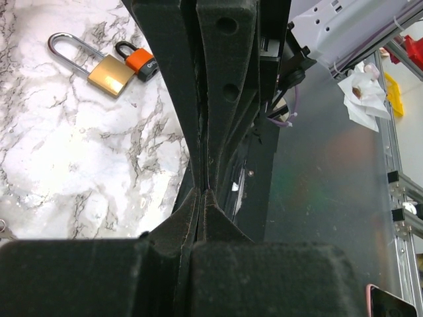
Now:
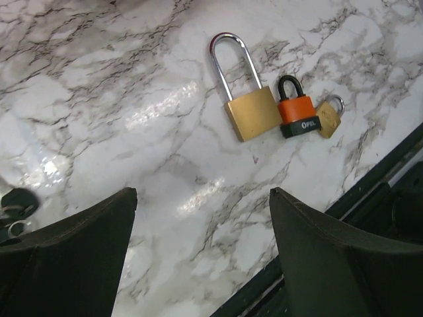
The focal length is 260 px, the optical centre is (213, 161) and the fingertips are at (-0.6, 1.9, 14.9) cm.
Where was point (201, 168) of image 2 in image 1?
[100, 128]
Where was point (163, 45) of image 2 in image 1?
[13, 63]
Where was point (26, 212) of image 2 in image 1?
out of view
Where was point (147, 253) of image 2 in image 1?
[100, 197]
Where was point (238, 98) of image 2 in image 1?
[92, 71]
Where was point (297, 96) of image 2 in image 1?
[134, 51]
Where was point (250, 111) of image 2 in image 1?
[107, 75]
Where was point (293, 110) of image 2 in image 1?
[136, 61]
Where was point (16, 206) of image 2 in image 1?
out of view
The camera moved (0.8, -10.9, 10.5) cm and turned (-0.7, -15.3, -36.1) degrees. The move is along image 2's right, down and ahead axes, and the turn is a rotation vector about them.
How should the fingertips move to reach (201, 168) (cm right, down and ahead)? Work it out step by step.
Match in image 1: (100, 128)
Lens distortion: small
Corrected for the turn = (100, 128) rotated by (0.7, 15.3, 36.1) degrees = (210, 91)
Parallax in y = 91 - 168 = -77 px
Pixels from centre = 91 - 161 = -70 px
Depth = (focal length * move down - pixels from centre * move ahead) / parallax = (260 * (-10.9) - (-70) * 10.5) / (-77) = (-2834 - (-735)) / (-77) = -2099 / (-77) = 27.3 cm
Right of the camera = (x - centre x) * depth / focal length = (201 - 213) * 27.3 / 260 = -1.3 cm
Down from the camera = (y - centre y) * depth / focal length = (168 - 161) * 27.3 / 260 = 0.7 cm
From the fingertips = (right, down, depth) - fingertips = (-1.3, 0.7, 27.3) - (-0.6, 1.9, 14.9) = (-0.7, -1.2, 12.4) cm
Between the fingers? no
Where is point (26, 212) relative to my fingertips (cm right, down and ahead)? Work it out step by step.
Match in image 1: out of view, so can't triangulate
Depth: about 20.1 cm
Right of the camera: about -14.7 cm
Down from the camera: about 4.0 cm
From the fingertips = (right, down, depth) - fingertips = (-14.7, 4.0, 20.1) - (-0.6, 1.9, 14.9) = (-14.1, 2.1, 5.2) cm
Between the fingers? no
